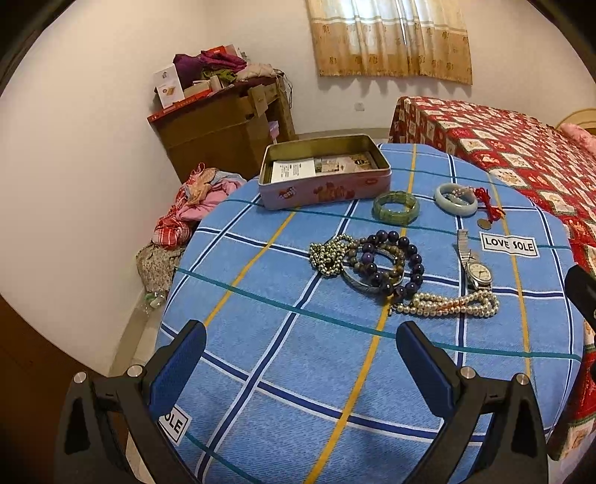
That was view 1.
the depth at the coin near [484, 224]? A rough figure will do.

Its depth is about 10 in.

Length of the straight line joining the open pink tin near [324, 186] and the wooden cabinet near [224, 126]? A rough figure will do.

Estimated: 40 in.

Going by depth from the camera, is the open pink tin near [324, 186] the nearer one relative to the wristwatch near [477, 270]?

no

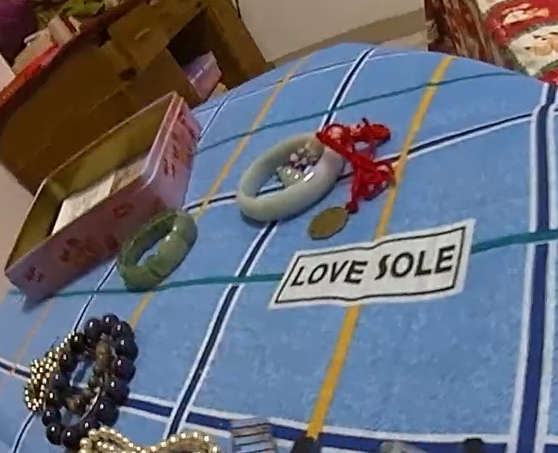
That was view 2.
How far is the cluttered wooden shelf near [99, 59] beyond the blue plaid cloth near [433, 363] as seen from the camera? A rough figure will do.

Estimated 39 in.

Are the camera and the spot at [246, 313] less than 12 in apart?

yes

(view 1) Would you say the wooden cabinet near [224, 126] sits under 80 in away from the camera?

yes

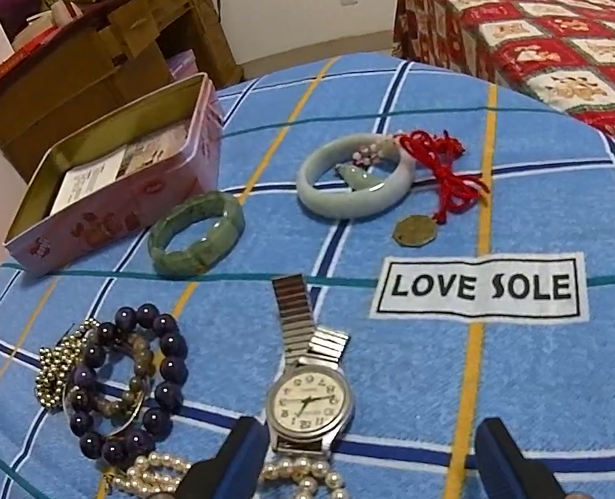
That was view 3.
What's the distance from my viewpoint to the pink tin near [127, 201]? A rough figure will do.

About 11 in.

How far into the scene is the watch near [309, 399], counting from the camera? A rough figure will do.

Depth: 6 in.

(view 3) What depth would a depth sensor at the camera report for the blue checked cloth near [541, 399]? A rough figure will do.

The blue checked cloth near [541, 399] sits about 5 in away.

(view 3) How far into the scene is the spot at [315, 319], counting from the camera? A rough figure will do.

7 in, roughly.

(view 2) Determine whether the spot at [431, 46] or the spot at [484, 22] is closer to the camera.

The spot at [484, 22] is closer to the camera.

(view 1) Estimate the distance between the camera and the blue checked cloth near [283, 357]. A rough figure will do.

The blue checked cloth near [283, 357] sits about 7 in away.

